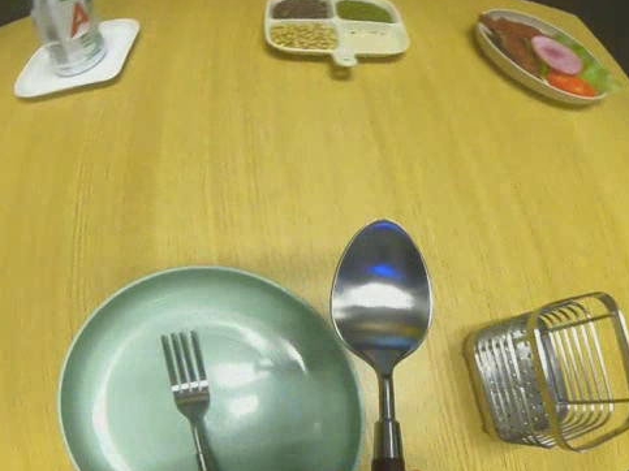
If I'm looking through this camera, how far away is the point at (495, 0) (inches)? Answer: 20.4 inches from the camera.
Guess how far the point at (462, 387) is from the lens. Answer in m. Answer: Around 0.257 meters.
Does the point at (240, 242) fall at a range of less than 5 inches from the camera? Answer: No
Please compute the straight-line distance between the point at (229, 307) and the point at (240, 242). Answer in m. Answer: Around 0.055 meters, point to point.
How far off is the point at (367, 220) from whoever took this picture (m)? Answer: The point at (367, 220) sits about 0.305 meters away.
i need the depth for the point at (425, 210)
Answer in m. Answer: About 0.318 meters.
